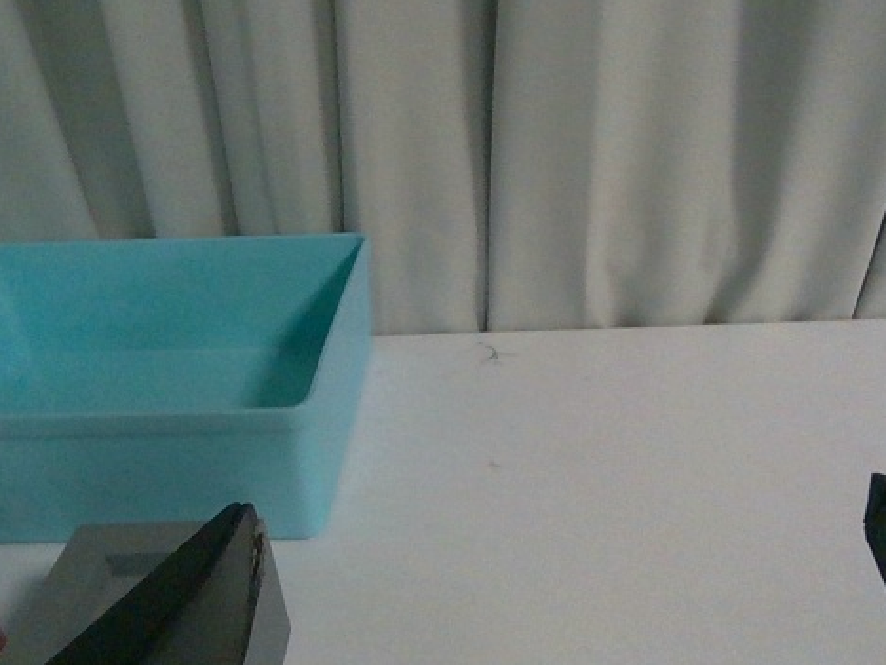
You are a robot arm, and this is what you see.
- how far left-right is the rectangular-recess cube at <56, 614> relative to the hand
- 184 mm to the left.
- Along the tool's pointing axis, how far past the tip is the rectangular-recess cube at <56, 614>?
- 140 mm.
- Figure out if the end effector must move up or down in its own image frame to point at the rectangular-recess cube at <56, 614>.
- Down.
